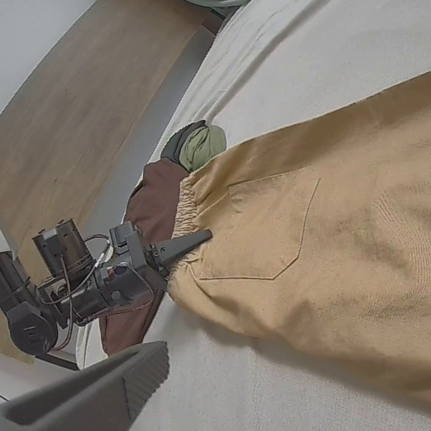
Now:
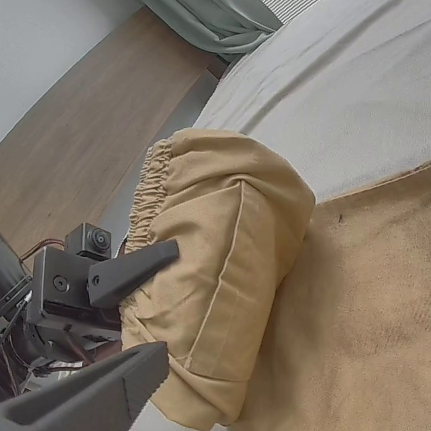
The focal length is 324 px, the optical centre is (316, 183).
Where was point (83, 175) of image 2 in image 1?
[86, 139]
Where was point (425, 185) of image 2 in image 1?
[430, 96]
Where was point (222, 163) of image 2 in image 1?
moved
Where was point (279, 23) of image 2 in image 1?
out of view
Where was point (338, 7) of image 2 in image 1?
out of view
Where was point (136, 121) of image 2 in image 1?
[135, 81]
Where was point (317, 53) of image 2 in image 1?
out of view
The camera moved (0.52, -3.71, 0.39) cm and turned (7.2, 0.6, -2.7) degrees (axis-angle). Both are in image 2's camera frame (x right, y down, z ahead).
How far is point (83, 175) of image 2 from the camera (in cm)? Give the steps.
Match in image 1: (86, 139)
Lens distortion: too large to triangulate
Estimated depth: about 89.6 cm
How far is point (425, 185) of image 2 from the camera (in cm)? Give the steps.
Match in image 1: (430, 96)
Lens distortion: too large to triangulate
Estimated depth: about 26.6 cm
